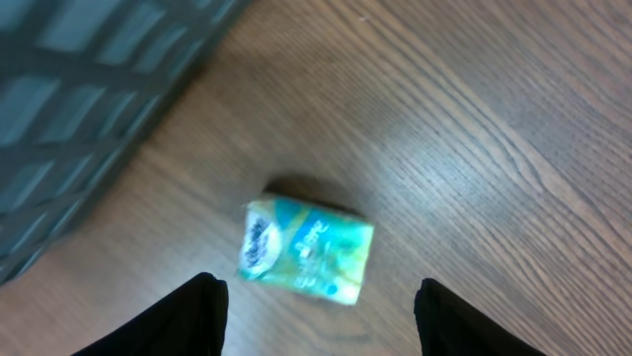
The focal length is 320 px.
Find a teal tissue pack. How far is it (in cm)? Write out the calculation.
Location: (306, 247)
Endpoints: (245, 233), (365, 263)
Size in pixels = sqrt((365 - 245)^2 + (263 - 233)^2) = 124 px
Actual size: about 7.3 cm
Distance = focal length * actual size / size in pixels = 320 * 7.3 / 124 = 18.8 cm
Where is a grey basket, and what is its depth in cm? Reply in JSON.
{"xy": [102, 57], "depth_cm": 11.2}
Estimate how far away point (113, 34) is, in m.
0.108
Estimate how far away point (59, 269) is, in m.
0.234
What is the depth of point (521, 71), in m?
0.197
